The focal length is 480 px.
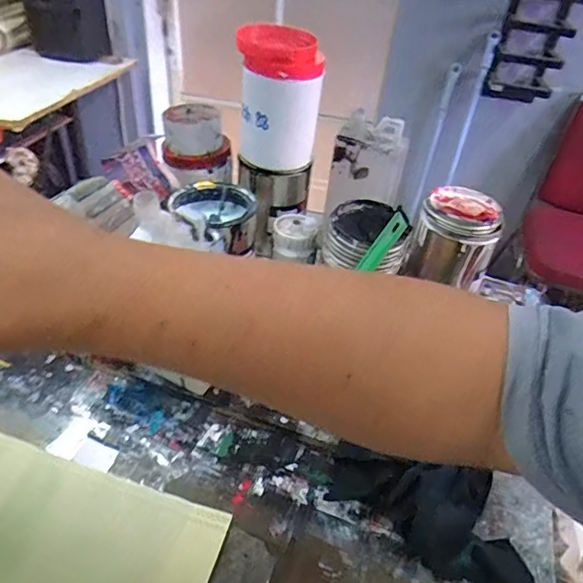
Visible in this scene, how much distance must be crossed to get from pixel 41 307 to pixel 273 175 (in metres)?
0.539

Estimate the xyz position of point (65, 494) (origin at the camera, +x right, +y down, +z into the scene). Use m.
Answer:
(-0.217, 0.194, 0.461)

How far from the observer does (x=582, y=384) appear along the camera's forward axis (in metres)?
0.217

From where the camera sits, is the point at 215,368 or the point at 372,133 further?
the point at 372,133

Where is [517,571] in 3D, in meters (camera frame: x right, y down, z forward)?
(0.208, 0.257, 0.442)

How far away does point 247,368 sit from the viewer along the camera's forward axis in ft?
0.679

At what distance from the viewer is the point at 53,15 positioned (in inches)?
67.76

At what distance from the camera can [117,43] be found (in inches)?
72.15

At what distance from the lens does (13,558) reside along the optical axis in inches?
16.47

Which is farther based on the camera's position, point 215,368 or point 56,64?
point 56,64

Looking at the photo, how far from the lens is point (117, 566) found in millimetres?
427

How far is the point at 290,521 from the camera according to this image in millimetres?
469

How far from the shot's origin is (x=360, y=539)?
18.12 inches

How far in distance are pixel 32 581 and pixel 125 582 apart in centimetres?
7.7

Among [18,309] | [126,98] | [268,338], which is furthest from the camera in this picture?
[126,98]

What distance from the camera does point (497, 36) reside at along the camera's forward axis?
61.64 inches

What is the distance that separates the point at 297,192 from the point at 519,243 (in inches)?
48.68

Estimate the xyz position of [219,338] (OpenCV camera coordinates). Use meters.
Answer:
(-0.029, 0.019, 0.193)

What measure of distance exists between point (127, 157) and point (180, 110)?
0.149m

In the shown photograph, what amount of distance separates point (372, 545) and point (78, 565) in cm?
26.7

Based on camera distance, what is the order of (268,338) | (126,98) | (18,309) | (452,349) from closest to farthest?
1. (18,309)
2. (268,338)
3. (452,349)
4. (126,98)

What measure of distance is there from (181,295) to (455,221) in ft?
1.703

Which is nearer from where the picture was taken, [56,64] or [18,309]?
[18,309]
